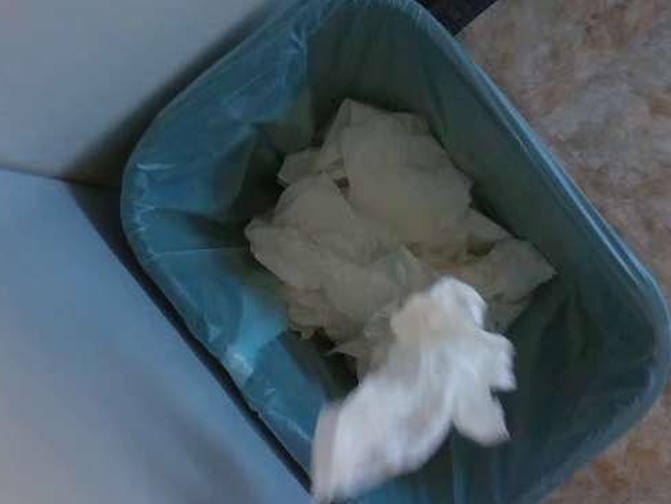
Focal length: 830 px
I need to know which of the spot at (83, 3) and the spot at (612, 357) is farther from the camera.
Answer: the spot at (612, 357)
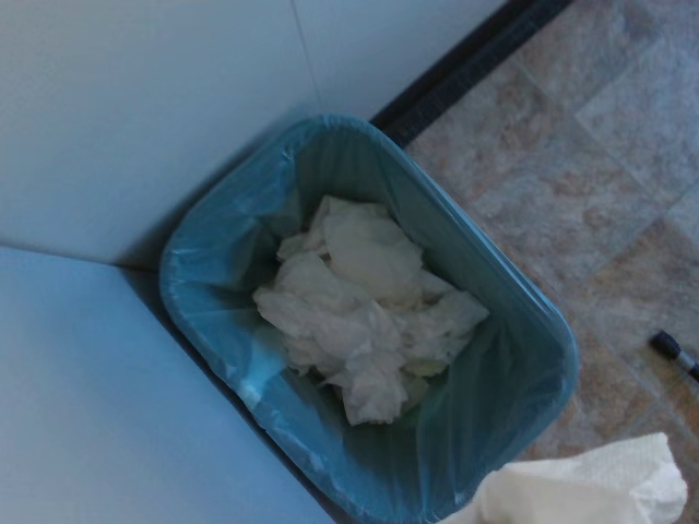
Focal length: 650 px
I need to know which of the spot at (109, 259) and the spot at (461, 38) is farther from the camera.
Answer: the spot at (461, 38)
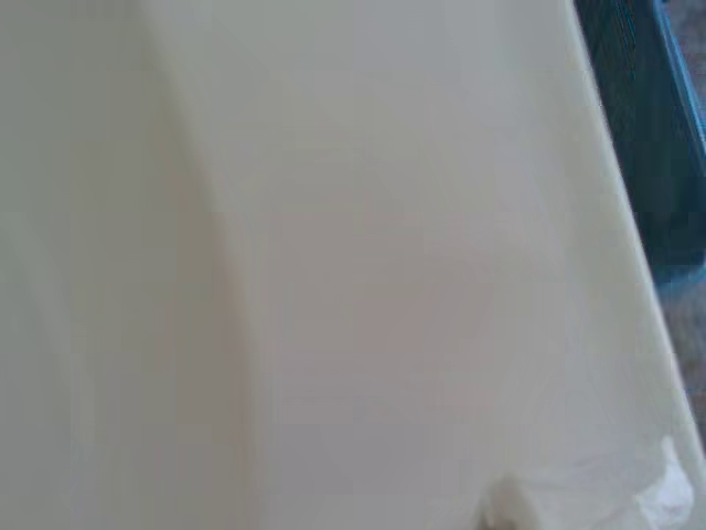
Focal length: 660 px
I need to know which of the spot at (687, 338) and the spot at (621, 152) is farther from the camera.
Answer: the spot at (687, 338)
